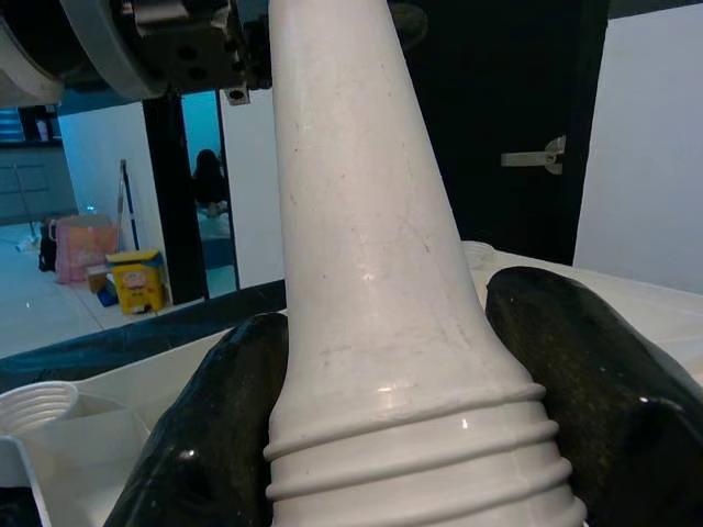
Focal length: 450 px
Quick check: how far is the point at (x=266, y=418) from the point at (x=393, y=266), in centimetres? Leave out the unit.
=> 3.1
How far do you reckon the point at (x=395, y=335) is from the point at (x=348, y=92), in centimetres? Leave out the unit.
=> 4.7
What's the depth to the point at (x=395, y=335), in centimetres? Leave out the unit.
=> 6.6
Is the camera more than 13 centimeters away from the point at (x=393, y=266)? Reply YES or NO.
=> NO
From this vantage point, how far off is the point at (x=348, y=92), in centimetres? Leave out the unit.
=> 8.4
